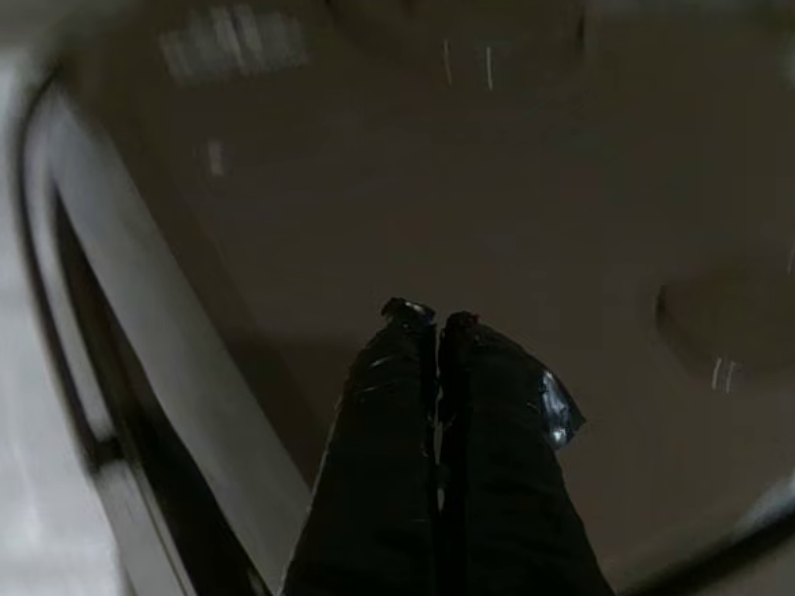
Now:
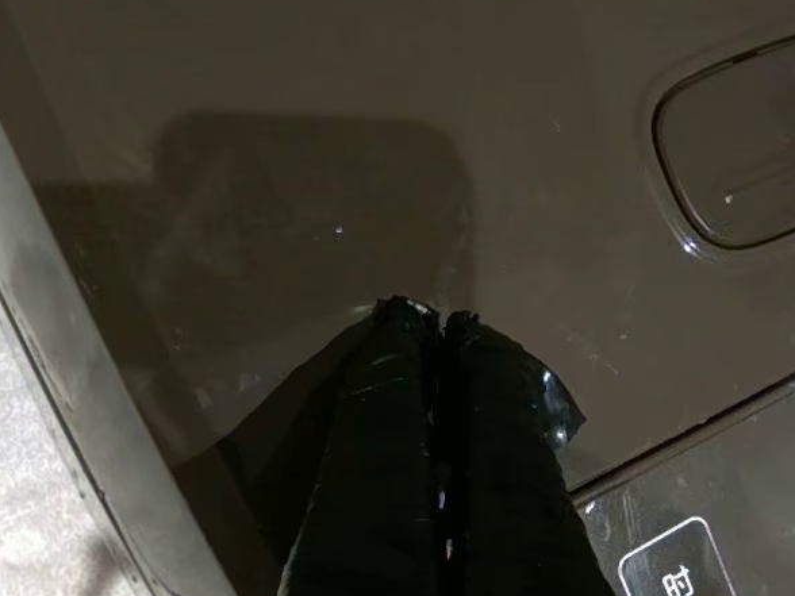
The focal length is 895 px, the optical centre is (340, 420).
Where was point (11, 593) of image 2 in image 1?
out of view
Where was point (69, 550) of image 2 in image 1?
out of view
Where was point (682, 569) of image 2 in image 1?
out of view
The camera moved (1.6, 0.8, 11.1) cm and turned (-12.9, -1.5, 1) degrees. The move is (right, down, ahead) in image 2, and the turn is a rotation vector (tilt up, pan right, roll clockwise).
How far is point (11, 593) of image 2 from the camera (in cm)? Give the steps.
Match in image 1: out of view, so can't triangulate
Estimated depth ≈ 29.5 cm
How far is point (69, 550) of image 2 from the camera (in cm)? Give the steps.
Match in image 1: out of view, so can't triangulate
Estimated depth ≈ 30.2 cm
